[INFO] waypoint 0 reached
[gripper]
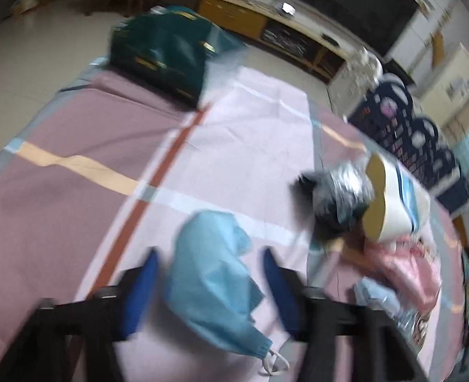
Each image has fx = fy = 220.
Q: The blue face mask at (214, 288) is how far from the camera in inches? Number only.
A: 3.2
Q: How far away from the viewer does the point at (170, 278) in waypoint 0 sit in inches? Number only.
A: 3.5
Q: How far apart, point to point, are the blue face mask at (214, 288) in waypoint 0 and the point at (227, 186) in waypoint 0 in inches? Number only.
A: 4.5
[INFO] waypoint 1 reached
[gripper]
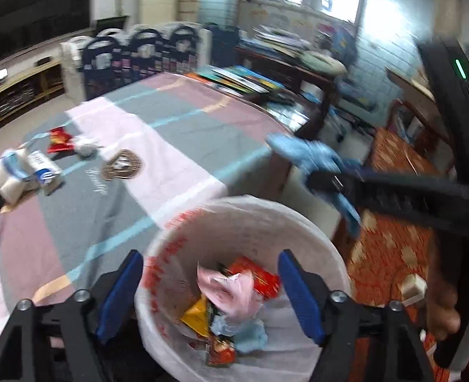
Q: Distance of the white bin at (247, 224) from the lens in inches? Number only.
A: 13.9
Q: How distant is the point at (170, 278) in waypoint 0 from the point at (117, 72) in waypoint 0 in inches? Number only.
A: 10.1
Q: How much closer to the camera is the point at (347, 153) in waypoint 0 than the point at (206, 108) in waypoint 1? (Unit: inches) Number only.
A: 9.3
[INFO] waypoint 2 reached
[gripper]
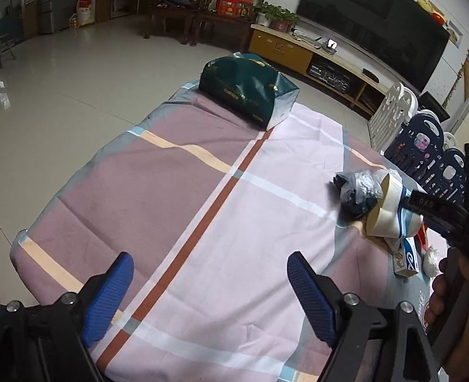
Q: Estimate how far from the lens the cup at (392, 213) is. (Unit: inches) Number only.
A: 9.3
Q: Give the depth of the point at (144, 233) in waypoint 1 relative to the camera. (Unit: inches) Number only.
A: 10.6
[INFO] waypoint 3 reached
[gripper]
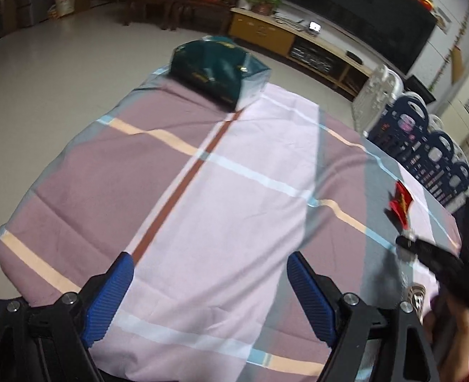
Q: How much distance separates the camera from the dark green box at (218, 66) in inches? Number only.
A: 12.2
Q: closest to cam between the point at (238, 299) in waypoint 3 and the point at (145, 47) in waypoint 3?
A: point at (238, 299) in waypoint 3
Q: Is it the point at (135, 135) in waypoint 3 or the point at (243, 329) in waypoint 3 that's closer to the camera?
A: point at (243, 329) in waypoint 3
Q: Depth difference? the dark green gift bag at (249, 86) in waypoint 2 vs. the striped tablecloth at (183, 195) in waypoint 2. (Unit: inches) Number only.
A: 3.7
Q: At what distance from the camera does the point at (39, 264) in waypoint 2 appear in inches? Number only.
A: 5.4
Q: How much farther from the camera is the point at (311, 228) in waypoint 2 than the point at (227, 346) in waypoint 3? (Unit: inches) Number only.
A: 3.8
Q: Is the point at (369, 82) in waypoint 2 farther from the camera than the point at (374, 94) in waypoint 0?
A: Yes.
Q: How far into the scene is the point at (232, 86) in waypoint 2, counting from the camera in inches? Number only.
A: 13.3
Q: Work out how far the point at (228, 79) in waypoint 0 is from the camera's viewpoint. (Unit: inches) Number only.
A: 9.7
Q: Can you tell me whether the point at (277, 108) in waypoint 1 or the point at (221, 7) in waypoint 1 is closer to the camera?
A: point at (277, 108) in waypoint 1
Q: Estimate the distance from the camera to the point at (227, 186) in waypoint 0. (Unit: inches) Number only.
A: 7.3
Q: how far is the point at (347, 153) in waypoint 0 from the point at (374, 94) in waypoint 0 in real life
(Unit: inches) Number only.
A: 46.9
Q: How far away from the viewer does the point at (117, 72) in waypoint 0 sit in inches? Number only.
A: 8.5
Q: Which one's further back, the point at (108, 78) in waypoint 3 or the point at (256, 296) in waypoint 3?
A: point at (108, 78) in waypoint 3
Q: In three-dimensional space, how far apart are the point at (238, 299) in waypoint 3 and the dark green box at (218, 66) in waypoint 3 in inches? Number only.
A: 12.8
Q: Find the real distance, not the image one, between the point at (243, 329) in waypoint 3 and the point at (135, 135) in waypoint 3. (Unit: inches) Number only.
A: 9.9
